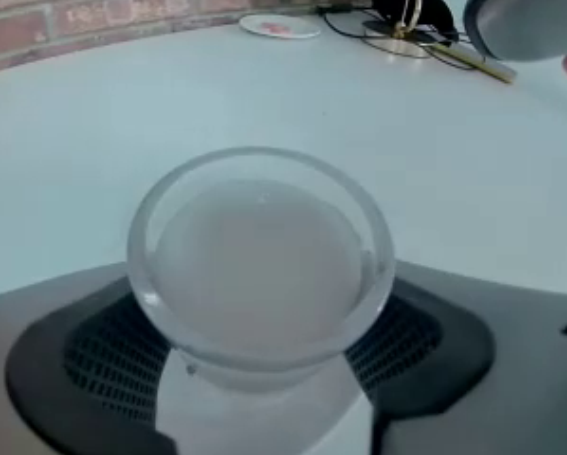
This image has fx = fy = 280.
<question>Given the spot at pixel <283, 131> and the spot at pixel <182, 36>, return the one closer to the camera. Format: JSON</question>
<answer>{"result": "spot at pixel <283, 131>"}</answer>
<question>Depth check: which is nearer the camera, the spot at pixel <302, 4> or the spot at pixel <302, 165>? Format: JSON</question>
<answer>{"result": "spot at pixel <302, 165>"}</answer>
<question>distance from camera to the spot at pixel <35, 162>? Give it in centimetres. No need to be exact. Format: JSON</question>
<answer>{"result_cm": 18}</answer>
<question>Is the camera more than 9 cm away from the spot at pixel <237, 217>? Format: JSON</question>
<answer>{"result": false}</answer>
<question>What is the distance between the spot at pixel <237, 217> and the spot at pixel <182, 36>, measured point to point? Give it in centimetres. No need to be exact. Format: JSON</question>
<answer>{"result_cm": 45}</answer>
